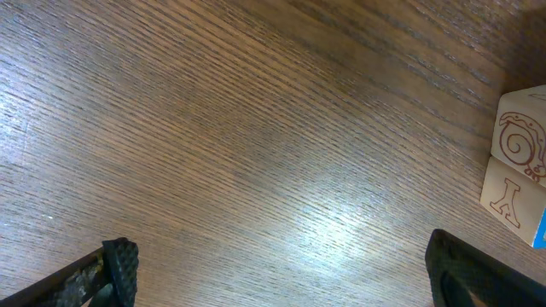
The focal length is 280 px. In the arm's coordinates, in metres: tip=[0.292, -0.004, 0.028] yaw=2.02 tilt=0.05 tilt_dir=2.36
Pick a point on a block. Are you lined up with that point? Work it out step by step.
Block: at (513, 199)
Spot straight below the gripper: (267, 188)
Offset right in the picture ~ 0.107 m
Offset up in the picture ~ 0.003 m
Picture right, in the arm's axes = (cos(yaw), sin(yaw)) = (cos(2.02), sin(2.02)) = (-0.434, 0.901)
Picture up, in the arm's axes = (-sin(yaw), cos(yaw)) = (-0.901, -0.434)
Move = offset right * picture right + offset up * picture up = 0.107 * (-0.434, 0.901) + 0.003 * (-0.901, -0.434) = (-0.049, 0.095) m
New position = tip + move = (0.292, -0.004) + (-0.049, 0.095) = (0.243, 0.091) m
Distance to move = sqrt((-0.049)**2 + 0.095**2) = 0.107 m
Lined up (within 0.02 m)? 0.107 >= 0.02, so no
